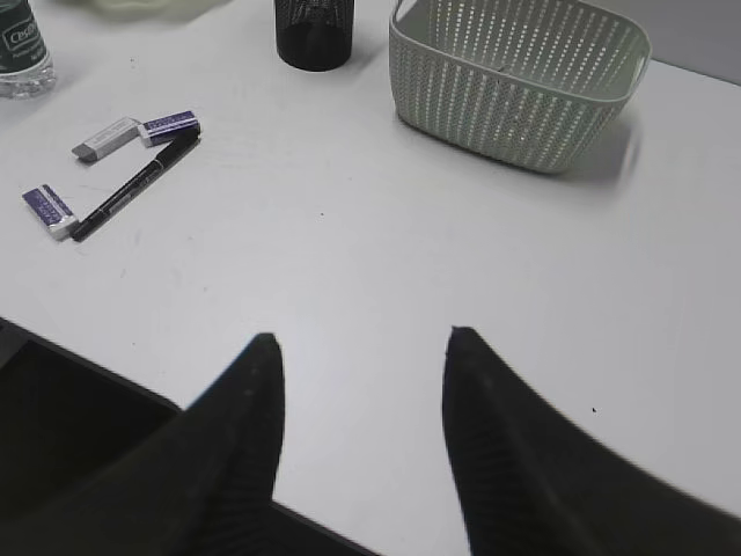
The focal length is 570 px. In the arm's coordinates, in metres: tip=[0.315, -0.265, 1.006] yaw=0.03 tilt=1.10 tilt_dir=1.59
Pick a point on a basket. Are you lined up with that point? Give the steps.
Basket: pixel (518, 81)
Going straight down, the gripper lands: below the picture
Gap right in the picture: about 0.121 m
Gap up in the picture: about 0.307 m
Picture right, in the arm's axes = (cos(yaw), sin(yaw)) = (cos(0.03), sin(0.03)) = (1.000, 0.030)
Picture up, in the arm's axes = (-sin(yaw), cos(yaw)) = (-0.030, 1.000)
Move = gap right * picture right + gap up * picture up = 0.121 * (1.000, 0.030) + 0.307 * (-0.030, 1.000) = (0.112, 0.311) m
Target = tip + move = (0.315, -0.265) + (0.112, 0.311) = (0.427, 0.046) m
Length of the move = sqrt(0.112^2 + 0.311^2) = 0.331 m
Lined up (within 0.02 m)? 0.331 >= 0.02, so no
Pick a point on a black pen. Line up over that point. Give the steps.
Black pen: pixel (186, 139)
Going straight down, the gripper lands: below the picture
Gap right in the picture: about -0.137 m
Gap up in the picture: about 0.319 m
Picture right, in the arm's axes = (cos(yaw), sin(yaw)) = (cos(0.03), sin(0.03)) = (1.000, 0.030)
Picture up, in the arm's axes = (-sin(yaw), cos(yaw)) = (-0.030, 1.000)
Move = gap right * picture right + gap up * picture up = -0.137 * (1.000, 0.030) + 0.319 * (-0.030, 1.000) = (-0.147, 0.315) m
Target = tip + move = (0.315, -0.265) + (-0.147, 0.315) = (0.168, 0.050) m
Length of the move = sqrt((-0.147)^2 + 0.315^2) = 0.348 m
Lined up before moving (within 0.02 m)? 0.348 >= 0.02, so no
